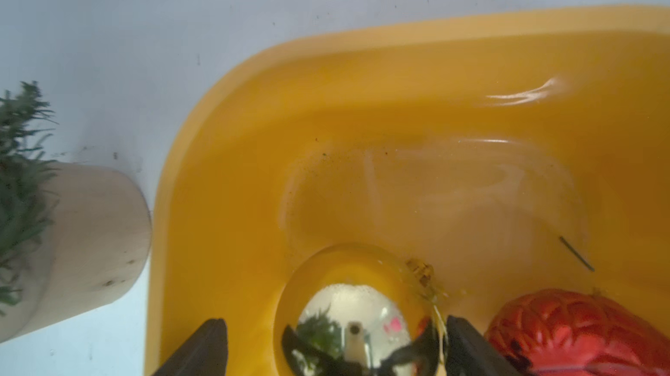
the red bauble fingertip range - 7.4 centimeters
